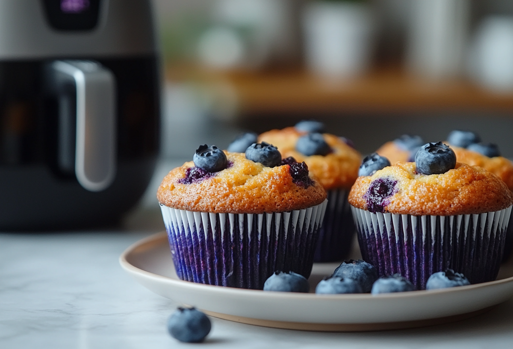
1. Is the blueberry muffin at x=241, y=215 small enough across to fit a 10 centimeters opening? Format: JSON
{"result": true}
